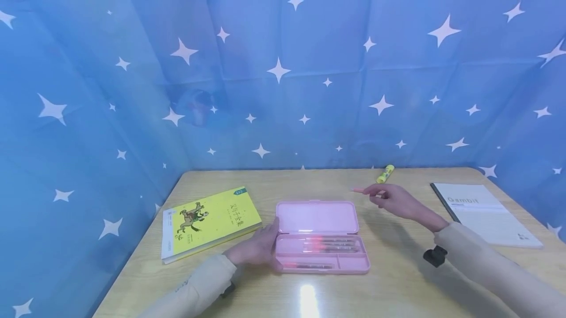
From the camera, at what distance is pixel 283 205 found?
0.559 metres

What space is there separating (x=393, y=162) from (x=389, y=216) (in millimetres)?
234

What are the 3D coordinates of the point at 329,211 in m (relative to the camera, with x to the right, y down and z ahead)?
(0.137, 0.152, 0.543)

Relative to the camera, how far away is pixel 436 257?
0.392 m

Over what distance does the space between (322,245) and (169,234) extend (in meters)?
0.375

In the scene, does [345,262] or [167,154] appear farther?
[167,154]

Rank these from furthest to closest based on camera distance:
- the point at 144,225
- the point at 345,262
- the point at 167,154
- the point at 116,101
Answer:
the point at 167,154 → the point at 144,225 → the point at 116,101 → the point at 345,262

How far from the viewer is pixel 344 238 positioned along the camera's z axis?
493 mm

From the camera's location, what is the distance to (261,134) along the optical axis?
65.3cm

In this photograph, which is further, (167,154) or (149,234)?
(167,154)

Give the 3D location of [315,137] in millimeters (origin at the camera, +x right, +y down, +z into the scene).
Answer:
(121, -72, 647)

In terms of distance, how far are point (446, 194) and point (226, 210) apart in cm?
62.4

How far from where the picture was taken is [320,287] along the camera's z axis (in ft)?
1.358

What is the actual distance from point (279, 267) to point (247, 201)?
0.221 m

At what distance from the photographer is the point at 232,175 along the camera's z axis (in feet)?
2.439

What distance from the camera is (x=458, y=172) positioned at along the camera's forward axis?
2.216 ft

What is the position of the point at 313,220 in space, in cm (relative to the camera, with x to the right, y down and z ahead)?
(9.2, 17.2, 52.6)

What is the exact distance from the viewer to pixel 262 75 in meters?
0.531

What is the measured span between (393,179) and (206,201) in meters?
0.579

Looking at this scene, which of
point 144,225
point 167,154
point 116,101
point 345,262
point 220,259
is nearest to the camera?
point 220,259

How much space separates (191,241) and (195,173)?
32.1cm

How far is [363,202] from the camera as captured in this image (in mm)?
590

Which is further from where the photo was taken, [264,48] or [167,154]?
[167,154]
